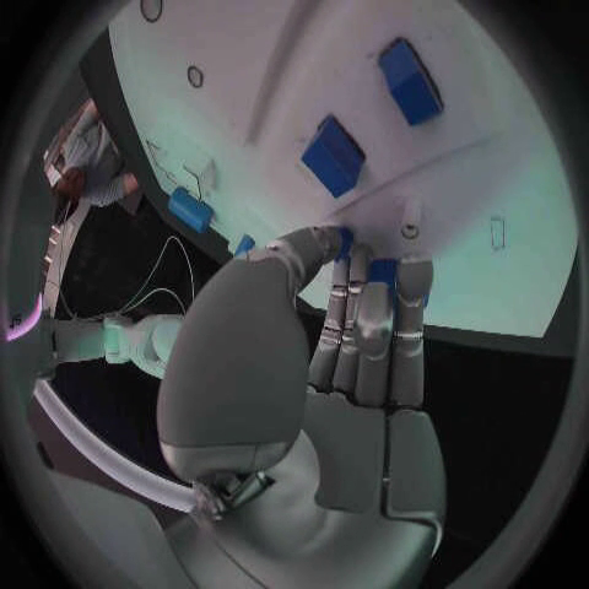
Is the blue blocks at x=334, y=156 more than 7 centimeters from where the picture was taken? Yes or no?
No
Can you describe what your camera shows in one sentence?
My grey robotic hand is reaching over a pale table with several blue blocks on it, while a person is visible in the background on the left.
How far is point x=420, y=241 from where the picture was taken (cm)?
8.7
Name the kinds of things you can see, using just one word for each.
Hand, blocks, table, person, cables.
